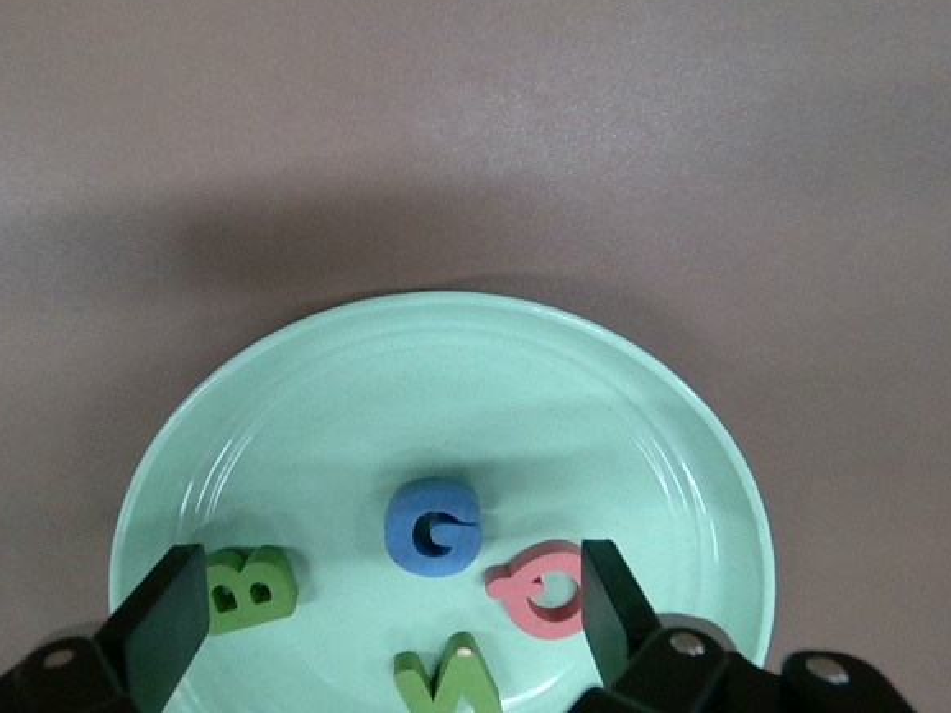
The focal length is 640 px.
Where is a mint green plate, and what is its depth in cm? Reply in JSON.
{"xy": [575, 437], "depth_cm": 20.1}
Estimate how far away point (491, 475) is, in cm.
20.4
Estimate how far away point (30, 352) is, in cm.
19.9
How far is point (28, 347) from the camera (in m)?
0.198
